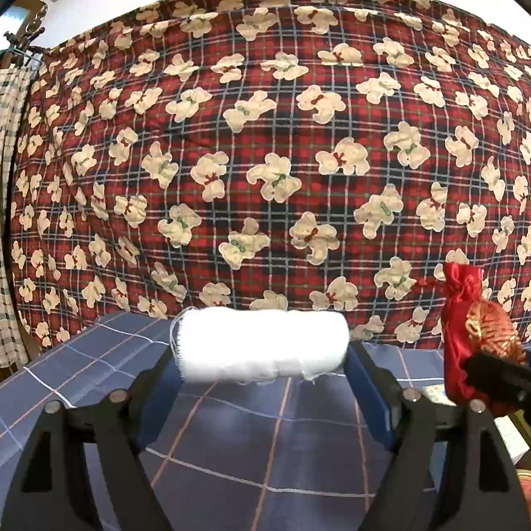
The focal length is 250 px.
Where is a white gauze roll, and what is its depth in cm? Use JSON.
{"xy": [221, 343], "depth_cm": 10.1}
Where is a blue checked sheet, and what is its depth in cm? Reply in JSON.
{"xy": [284, 454], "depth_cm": 19.1}
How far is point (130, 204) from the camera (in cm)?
37.7
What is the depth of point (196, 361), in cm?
9.9
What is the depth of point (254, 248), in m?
0.37
